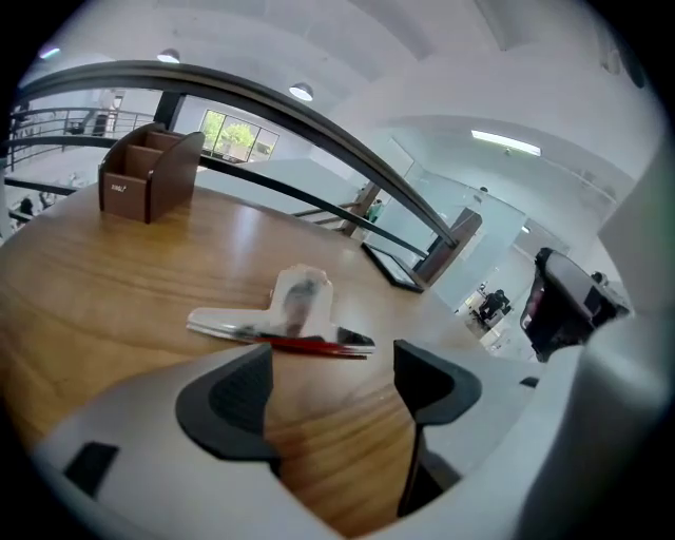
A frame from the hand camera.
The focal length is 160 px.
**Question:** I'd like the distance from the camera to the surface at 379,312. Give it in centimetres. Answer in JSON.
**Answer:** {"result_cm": 26.1}

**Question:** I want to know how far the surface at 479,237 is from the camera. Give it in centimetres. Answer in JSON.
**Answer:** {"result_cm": 229.5}

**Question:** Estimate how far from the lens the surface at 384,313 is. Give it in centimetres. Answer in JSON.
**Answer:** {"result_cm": 26.6}

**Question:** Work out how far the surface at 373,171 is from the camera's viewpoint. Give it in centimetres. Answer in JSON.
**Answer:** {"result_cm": 49.0}

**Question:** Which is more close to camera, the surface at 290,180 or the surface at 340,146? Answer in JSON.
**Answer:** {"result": "surface at 340,146"}

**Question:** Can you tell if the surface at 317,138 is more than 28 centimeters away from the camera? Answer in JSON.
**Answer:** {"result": true}

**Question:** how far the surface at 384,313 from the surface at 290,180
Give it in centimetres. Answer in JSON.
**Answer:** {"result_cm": 181.2}

